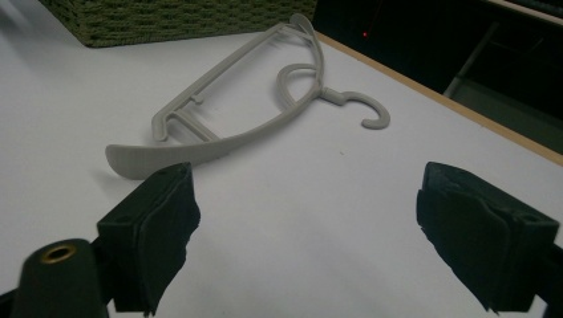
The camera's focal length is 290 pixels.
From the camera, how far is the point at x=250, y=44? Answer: Looks like 372 millimeters.
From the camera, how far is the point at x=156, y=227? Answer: Looks like 68 millimeters.
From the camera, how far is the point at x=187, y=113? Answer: Looks like 254 millimeters.
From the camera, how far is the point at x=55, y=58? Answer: Looks like 271 millimeters.
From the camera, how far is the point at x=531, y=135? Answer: Looks like 1343 millimeters.
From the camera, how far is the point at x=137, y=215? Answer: Looks like 64 millimeters.
